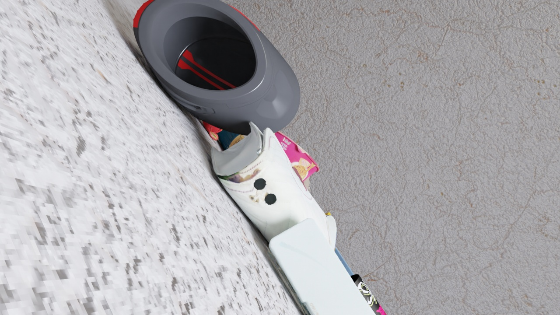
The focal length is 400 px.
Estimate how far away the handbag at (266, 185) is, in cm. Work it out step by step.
Endpoints: (249, 123), (335, 245)
True size ~ 21.6 cm
Size in pixels = sqrt((335 - 249)**2 + (245 - 123)**2) = 149 px
Depth = focal length * true size / size in pixels = 400 * 21.6 / 149 = 58.0 cm
